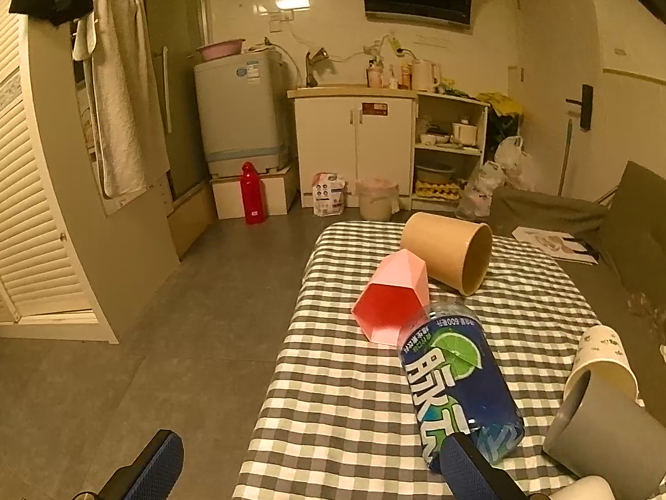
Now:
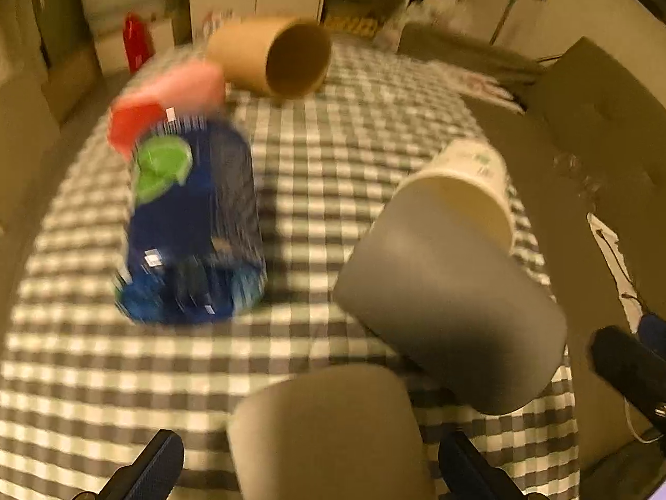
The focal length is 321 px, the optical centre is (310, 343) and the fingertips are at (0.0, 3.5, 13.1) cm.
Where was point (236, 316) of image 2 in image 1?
[493, 465]
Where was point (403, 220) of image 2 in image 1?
[594, 397]
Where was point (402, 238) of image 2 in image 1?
[599, 414]
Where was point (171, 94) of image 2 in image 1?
[416, 289]
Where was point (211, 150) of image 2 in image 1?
[483, 343]
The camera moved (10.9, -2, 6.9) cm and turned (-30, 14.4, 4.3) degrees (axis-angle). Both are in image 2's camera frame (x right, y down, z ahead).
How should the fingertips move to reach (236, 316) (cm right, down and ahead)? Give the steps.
Match in image 1: (493, 465)
Lens distortion: too large to triangulate
Depth by eye ≈ 16.3 cm
Right of the camera = (x - centre x) * depth / focal length = (236 - 310) * 16.3 / 321 = -3.8 cm
Down from the camera = (y - centre y) * depth / focal length = (316 - 343) * 16.3 / 321 = -1.4 cm
From the fingertips = (right, down, depth) - fingertips = (-3.8, -1.4, 16.3) - (0.0, 3.5, 13.1) = (-3.8, -4.9, 3.2) cm
Would the fingertips close on that exact spot? no
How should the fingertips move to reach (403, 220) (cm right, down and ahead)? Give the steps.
Match in image 1: (594, 397)
Lens distortion: too large to triangulate
Depth by eye ≈ 11.2 cm
Right of the camera ≈ 3.5 cm
Down from the camera ≈ -4.7 cm
From the fingertips = (right, down, depth) - fingertips = (3.5, -4.7, 11.2) - (0.0, 3.5, 13.1) = (3.5, -8.2, -1.9) cm
Would the fingertips close on that exact spot? no
